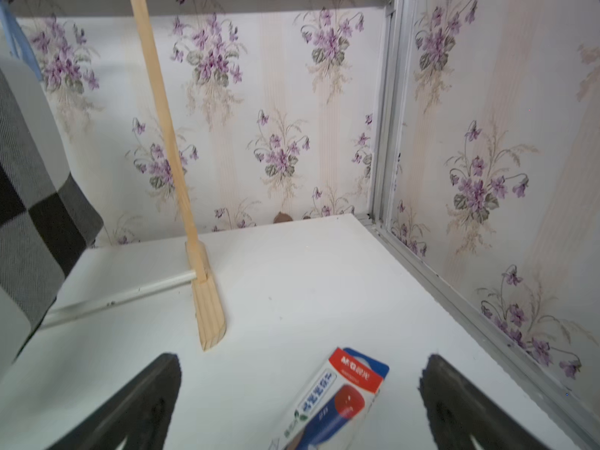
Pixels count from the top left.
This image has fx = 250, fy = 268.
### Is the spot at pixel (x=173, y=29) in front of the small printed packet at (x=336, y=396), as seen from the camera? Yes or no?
no

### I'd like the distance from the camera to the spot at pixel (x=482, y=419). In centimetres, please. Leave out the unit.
6.6

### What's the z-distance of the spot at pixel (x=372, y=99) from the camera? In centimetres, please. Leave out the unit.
50.9

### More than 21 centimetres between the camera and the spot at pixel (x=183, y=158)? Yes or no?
yes

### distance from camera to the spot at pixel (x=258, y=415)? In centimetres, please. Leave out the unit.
21.3

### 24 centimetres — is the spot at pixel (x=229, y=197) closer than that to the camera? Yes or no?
no

